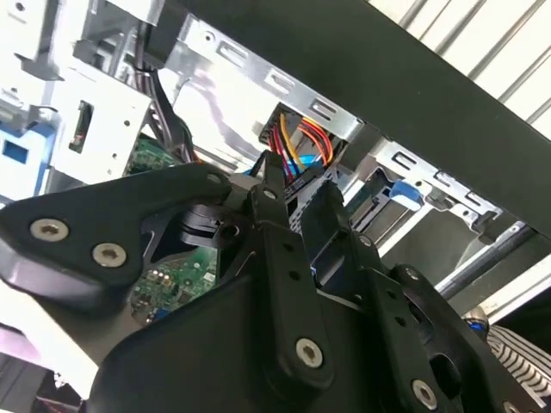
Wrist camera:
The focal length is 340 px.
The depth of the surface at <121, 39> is 15.9 cm.
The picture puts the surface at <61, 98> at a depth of 15.3 cm.
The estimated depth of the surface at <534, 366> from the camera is 67.0 cm.
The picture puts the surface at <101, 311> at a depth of 6.5 cm.
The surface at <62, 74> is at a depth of 14.7 cm.
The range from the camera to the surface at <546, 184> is 16.0 cm.
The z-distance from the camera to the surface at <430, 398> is 6.5 cm.
